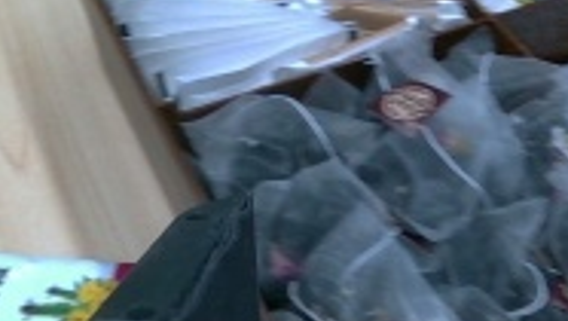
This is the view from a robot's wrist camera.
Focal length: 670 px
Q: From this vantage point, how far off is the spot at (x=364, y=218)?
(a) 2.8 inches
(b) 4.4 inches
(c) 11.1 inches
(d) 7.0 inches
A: d
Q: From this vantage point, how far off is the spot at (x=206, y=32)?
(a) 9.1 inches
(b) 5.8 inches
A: a
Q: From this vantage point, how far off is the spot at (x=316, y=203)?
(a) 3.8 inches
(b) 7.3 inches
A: b
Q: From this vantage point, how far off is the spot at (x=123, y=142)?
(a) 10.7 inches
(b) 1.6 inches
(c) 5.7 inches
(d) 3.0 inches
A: a
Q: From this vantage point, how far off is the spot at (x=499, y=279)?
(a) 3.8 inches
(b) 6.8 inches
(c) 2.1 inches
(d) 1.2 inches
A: b
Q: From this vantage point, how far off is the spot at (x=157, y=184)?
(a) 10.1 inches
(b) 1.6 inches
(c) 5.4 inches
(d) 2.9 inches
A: a
